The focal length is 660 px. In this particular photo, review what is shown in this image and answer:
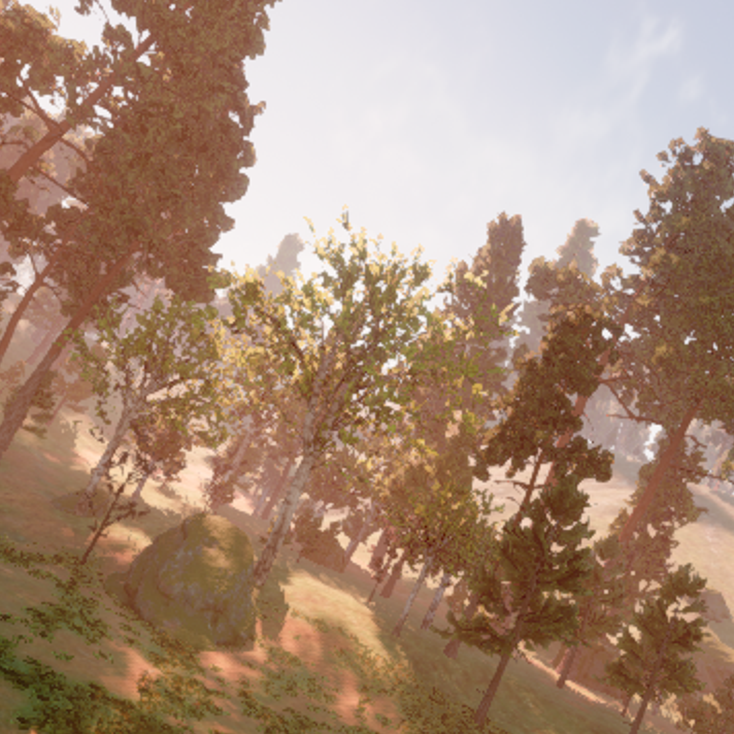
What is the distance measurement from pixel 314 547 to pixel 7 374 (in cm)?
3259

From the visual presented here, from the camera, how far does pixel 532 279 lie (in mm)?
63869

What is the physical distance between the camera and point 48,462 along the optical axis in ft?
179

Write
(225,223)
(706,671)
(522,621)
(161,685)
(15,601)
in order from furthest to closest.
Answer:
(706,671) > (225,223) > (522,621) > (15,601) > (161,685)

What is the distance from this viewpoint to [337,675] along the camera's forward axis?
33593 millimetres

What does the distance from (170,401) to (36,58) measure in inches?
985

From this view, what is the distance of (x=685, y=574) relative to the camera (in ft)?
124

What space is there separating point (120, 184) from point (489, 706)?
3783 cm

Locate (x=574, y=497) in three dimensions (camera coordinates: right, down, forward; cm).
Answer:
(1171, 732, 3508)

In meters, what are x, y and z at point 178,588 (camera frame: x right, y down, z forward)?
(-8.71, 10.71, 32.86)

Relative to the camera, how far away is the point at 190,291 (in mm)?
47043

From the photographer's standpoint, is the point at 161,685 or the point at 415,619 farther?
the point at 415,619

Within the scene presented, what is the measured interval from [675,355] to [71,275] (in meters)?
45.4

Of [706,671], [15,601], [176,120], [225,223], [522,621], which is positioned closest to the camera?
[15,601]

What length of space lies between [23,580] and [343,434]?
1643 cm

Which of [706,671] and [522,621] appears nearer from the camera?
[522,621]

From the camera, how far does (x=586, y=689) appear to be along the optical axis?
49378mm

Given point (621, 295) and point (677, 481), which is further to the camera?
point (621, 295)

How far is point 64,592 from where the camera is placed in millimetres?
29813

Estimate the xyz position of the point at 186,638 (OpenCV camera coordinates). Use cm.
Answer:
(-794, 1245, 3108)

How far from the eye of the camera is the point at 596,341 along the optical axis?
40.6 meters

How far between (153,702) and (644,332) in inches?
2024

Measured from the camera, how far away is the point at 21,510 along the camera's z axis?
39642 millimetres
